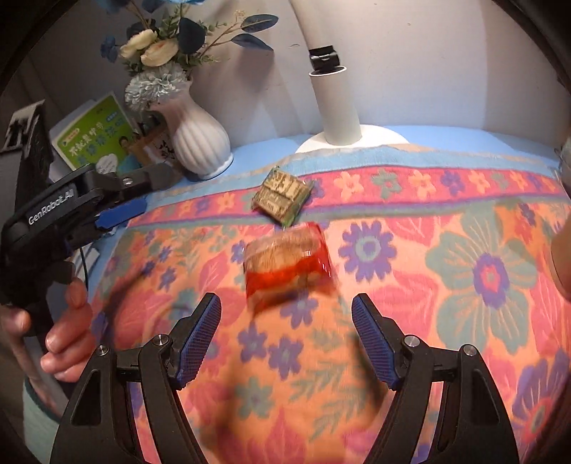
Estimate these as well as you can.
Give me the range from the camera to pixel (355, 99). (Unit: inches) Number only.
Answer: 10.6
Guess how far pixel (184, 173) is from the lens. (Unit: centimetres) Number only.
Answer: 40.4
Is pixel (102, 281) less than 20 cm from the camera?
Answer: No.
